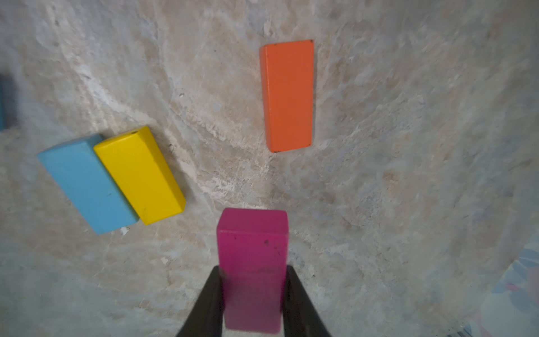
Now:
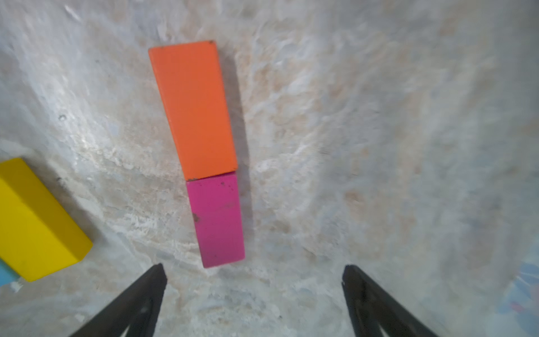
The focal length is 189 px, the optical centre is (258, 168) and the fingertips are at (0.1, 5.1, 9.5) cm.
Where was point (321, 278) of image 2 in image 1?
[352, 245]
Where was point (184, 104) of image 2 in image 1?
[281, 90]
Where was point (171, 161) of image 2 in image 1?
[254, 136]
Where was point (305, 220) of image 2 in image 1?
[348, 194]
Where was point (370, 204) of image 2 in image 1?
[403, 183]
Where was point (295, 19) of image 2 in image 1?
[370, 20]
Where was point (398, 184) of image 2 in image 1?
[429, 168]
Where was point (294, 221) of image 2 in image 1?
[339, 193]
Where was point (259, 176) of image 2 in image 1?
[318, 153]
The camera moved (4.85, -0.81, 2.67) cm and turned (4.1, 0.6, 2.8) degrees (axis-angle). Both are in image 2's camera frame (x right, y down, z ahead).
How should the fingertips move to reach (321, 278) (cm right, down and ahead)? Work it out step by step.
Match in image 1: (352, 245)
Lens distortion: small
With the camera's turn undone = (352, 245) rotated by (-4.1, -0.6, -2.8) degrees = (357, 256)
Disparity in x = 357 - 321 = 36 px
Pixels from centre = 357 - 258 = 99 px
Depth = (focal length × move right - pixels from centre × move ahead) / disparity = (189 × 4.85 - 99 × 2.67) / 36 = (916.65 - 264.33) / 36 = 652.32 / 36 = 18.1 cm
Right of the camera ≈ 6.2 cm
Down from the camera ≈ 9.8 cm
From the fingertips = (right, down, depth) - fingertips = (6.2, 9.8, 18.1) - (0.1, 5.1, 9.5) = (6.1, 4.7, 8.6) cm
Is that point where the fingertips would close? no
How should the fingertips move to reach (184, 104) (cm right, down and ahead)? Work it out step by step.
Match in image 1: (281, 90)
Lens distortion: small
With the camera's turn undone = (281, 90) rotated by (-4.1, -0.6, -2.8) degrees = (275, 105)
Disparity in x = 275 - 184 = 91 px
Pixels from centre = 275 - 258 = 17 px
Depth = (focal length × move right - pixels from centre × move ahead) / disparity = (189 × 4.85 - 17 × 2.67) / 91 = (916.65 - 45.39) / 91 = 871.26 / 91 = 9.6 cm
Right of the camera ≈ -3.7 cm
Down from the camera ≈ -3.0 cm
From the fingertips = (right, down, depth) - fingertips = (-3.7, -3.0, 9.6) - (0.1, 5.1, 9.5) = (-3.8, -8.1, 0.1) cm
Is that point where the fingertips would close? no
